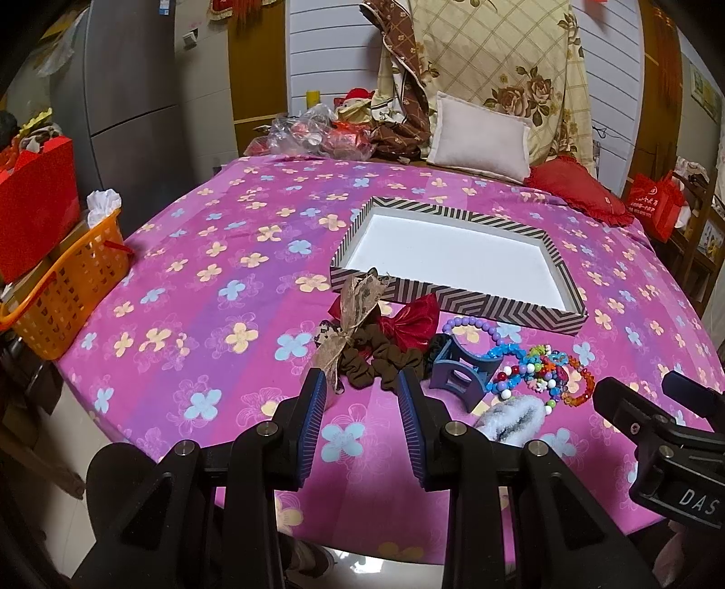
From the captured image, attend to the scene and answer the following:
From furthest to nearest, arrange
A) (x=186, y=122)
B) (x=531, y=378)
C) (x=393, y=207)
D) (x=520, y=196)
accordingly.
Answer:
(x=186, y=122), (x=520, y=196), (x=393, y=207), (x=531, y=378)

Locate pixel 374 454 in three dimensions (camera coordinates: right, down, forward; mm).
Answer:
(9, 120, 201)

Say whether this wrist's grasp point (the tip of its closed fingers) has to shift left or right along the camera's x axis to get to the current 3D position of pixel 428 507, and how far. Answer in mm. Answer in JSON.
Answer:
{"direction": "right", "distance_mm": 50}

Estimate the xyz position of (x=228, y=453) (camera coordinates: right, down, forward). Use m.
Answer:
(-0.041, 0.045, 0.069)

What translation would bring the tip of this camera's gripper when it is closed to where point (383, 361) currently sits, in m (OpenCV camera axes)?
(0.018, 0.016, 0.117)

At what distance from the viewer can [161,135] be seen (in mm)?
873

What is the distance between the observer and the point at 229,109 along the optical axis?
1.13 metres

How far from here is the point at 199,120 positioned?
1.18 m

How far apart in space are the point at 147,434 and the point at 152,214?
126.4cm

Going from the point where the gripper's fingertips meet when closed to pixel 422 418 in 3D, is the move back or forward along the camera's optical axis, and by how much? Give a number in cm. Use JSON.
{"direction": "back", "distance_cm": 4.6}

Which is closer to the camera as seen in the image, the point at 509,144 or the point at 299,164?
the point at 299,164

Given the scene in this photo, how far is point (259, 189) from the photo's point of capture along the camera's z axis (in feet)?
2.02

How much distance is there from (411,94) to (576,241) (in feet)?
2.64

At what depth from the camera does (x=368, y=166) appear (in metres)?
0.74

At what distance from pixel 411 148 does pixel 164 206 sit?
3.859 feet

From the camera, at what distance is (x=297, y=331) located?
29.5 centimetres

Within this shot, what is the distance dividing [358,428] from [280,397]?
7.7cm

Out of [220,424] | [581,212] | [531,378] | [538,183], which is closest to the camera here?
[220,424]

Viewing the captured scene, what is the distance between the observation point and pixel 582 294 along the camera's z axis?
34.6cm

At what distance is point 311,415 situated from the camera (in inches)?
3.47

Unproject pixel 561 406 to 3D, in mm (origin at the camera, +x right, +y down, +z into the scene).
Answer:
(204, 104, 219)

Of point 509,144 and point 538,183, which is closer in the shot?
point 538,183

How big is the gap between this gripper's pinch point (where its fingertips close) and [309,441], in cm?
5.2

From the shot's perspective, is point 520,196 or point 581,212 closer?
point 520,196

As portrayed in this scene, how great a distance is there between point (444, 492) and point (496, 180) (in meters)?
1.00

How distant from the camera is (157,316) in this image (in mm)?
307

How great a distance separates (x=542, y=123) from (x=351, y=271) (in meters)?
1.16
